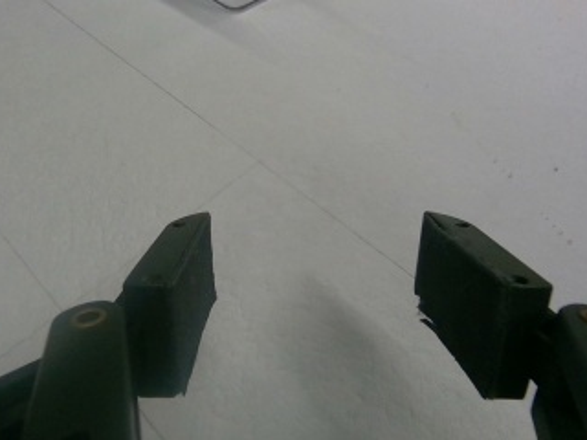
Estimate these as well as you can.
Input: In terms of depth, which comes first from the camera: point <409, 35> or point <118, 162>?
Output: point <118, 162>
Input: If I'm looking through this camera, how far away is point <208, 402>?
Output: 120 mm
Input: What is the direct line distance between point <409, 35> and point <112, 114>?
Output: 170 mm
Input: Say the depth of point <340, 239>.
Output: 154 mm
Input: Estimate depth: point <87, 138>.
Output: 173 mm
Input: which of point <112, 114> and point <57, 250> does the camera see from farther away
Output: point <112, 114>
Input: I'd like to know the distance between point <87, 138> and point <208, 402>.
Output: 124 mm
